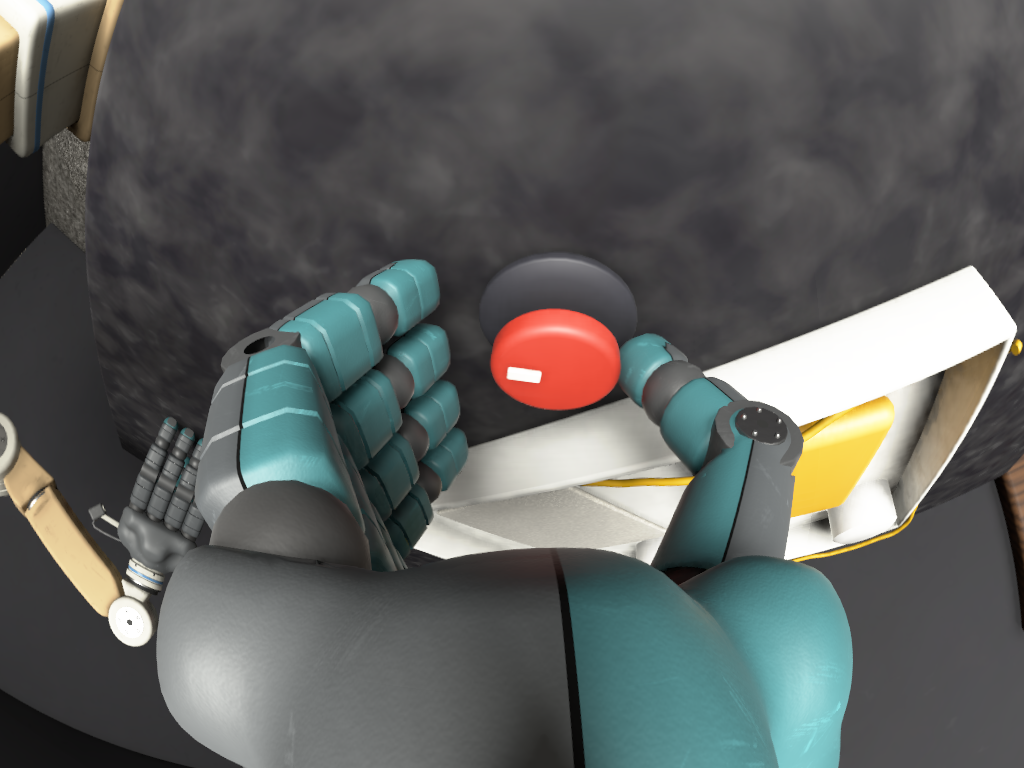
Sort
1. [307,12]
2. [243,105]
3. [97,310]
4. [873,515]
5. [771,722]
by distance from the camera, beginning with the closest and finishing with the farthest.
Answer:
[771,722]
[307,12]
[243,105]
[97,310]
[873,515]

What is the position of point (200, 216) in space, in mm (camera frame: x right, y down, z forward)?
(-166, -89, 151)

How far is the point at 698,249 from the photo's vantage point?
0.149m

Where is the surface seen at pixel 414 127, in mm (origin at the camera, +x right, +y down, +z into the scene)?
(-36, -94, 120)

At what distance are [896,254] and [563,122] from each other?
17.3cm

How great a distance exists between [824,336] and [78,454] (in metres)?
2.094

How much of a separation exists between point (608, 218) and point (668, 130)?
0.044 m

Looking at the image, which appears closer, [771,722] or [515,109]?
[771,722]

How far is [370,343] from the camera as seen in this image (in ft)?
0.382

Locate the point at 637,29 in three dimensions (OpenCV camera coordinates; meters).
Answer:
(0.039, -0.111, 0.084)

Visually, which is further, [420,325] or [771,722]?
[420,325]

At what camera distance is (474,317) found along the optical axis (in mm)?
198

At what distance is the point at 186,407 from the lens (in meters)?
0.346

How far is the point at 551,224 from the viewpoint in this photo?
151mm

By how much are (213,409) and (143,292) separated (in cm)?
26.2

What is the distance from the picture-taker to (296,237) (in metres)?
0.164

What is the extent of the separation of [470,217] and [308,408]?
11.4cm

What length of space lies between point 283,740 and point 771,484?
111 mm

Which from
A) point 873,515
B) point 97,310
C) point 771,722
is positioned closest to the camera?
point 771,722

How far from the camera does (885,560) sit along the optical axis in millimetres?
496

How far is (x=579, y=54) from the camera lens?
94 mm

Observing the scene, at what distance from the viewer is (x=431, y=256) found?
0.556 ft
